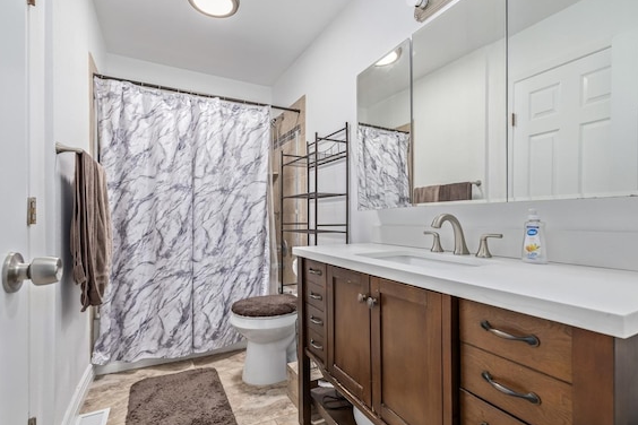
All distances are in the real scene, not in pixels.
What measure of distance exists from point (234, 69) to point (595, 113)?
282cm

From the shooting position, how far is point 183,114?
2376 millimetres

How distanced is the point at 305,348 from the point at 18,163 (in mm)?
1325

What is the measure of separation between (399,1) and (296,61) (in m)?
1.30

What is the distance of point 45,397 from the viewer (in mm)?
1187

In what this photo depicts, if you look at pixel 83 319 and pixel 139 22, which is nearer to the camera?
pixel 83 319

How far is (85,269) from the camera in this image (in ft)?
4.94

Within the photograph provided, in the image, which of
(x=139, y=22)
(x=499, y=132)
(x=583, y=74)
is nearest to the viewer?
(x=583, y=74)

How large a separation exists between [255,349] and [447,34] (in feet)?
6.74

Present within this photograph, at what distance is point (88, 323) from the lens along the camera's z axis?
2.01m

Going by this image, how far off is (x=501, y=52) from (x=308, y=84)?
1675mm

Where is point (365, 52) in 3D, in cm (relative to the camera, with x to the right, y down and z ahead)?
(29, -100, 197)

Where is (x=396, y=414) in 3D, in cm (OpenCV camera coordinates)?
(24, 63, 97)

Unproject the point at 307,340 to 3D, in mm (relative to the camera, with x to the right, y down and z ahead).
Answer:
(-61, 644, 1550)

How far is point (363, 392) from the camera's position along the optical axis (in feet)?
3.66

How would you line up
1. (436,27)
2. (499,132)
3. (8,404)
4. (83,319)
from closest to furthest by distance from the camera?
(8,404)
(499,132)
(436,27)
(83,319)

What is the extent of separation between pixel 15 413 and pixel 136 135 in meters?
1.99

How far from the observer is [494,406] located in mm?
699

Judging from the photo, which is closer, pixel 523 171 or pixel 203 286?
pixel 523 171

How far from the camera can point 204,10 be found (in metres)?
2.08

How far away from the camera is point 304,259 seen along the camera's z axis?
5.08 ft

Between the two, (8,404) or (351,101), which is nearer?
(8,404)

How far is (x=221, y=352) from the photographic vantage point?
2.49 metres
